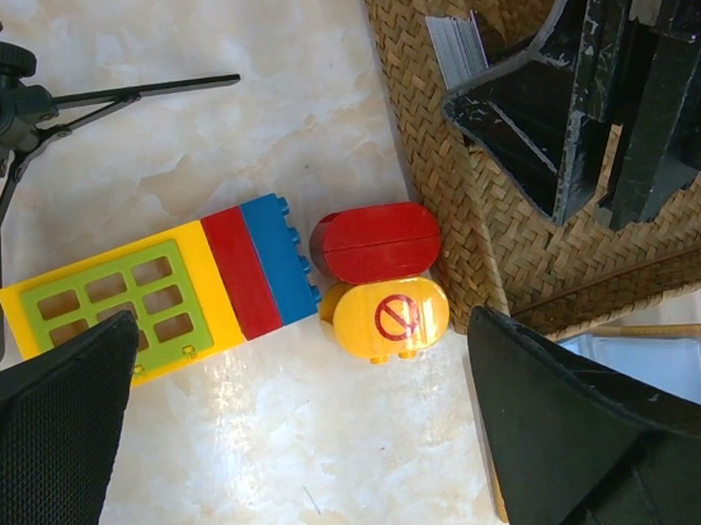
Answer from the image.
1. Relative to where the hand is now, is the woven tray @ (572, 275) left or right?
right
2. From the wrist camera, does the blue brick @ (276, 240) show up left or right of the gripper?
left
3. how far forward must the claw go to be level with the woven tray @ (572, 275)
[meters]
~0.124 meters
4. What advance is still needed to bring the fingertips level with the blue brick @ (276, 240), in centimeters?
~9.6 centimeters
